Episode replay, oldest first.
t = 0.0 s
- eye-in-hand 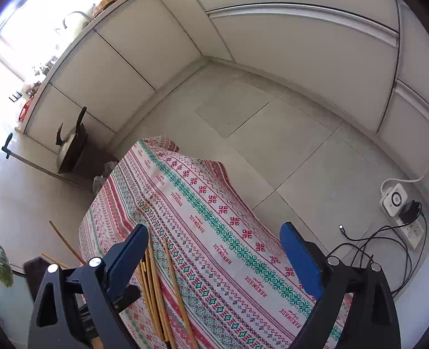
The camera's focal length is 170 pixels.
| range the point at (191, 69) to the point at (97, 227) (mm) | 1099 |
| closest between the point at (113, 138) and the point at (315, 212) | point at (315, 212) |
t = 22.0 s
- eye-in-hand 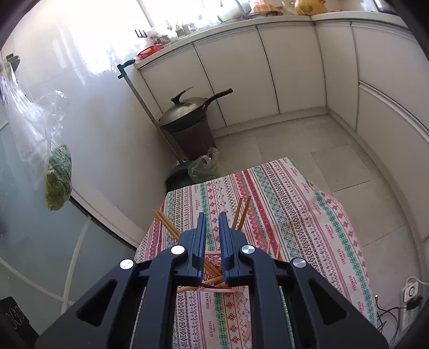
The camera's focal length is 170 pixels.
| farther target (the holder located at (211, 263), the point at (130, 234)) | point at (130, 234) |
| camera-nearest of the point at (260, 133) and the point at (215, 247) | point at (215, 247) |
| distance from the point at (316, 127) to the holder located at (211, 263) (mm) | 1116 |
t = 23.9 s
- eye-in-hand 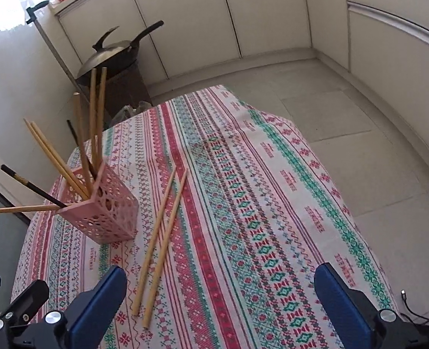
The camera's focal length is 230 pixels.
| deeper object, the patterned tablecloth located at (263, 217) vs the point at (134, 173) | point at (134, 173) |
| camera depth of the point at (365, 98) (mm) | 805 |
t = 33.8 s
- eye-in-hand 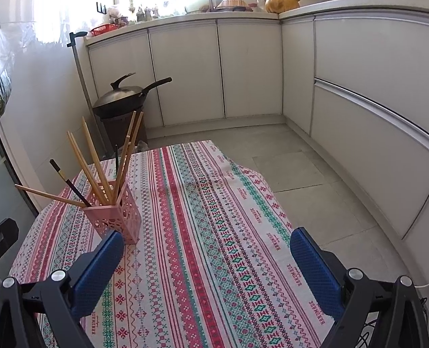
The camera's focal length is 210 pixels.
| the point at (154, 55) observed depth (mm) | 1042 |
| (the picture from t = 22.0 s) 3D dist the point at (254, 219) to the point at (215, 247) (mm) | 117 |
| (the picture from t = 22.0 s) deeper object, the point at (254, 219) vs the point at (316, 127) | point at (316, 127) |
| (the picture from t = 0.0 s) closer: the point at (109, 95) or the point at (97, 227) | point at (97, 227) |
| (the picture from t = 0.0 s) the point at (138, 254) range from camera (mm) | 93 |
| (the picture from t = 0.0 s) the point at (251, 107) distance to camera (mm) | 696 |
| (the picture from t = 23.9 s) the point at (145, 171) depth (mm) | 397 |
